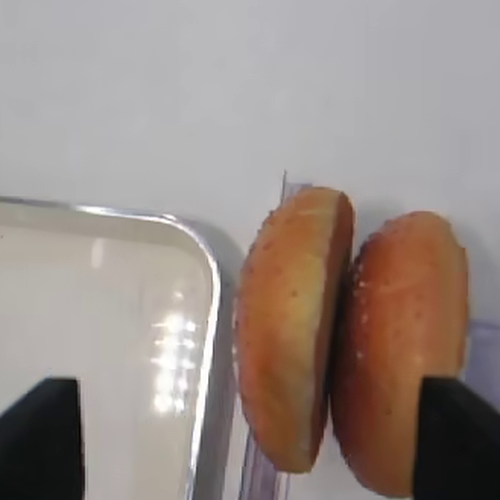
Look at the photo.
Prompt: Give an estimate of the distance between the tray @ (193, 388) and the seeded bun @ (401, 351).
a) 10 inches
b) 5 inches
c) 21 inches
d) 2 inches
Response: b

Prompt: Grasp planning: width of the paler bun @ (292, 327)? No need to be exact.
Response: 1 inch.

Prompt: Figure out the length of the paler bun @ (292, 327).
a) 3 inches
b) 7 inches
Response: a

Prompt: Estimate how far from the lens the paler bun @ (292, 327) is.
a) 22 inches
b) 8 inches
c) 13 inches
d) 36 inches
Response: b

